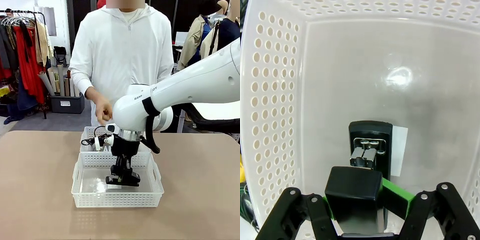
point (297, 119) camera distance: 18.6 centimetres
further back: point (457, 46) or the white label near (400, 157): the white label near (400, 157)
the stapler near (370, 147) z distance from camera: 12.4 centimetres
